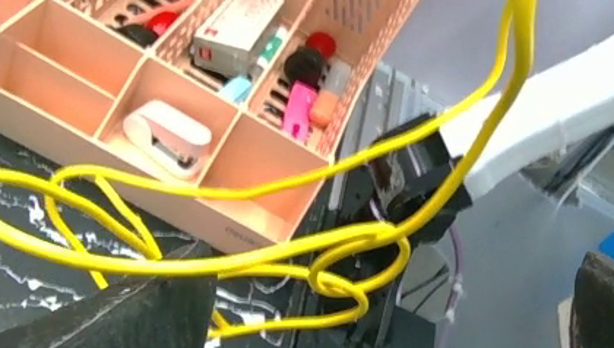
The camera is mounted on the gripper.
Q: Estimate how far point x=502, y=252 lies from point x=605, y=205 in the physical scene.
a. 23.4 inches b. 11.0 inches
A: b
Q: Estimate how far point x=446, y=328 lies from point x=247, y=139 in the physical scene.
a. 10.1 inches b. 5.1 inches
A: a
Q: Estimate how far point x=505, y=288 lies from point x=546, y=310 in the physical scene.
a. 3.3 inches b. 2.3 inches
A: b
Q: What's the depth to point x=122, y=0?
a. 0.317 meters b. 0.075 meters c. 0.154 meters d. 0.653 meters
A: d
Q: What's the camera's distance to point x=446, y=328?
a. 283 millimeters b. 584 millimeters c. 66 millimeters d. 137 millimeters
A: b
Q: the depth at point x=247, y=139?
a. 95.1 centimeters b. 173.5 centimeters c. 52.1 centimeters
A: c
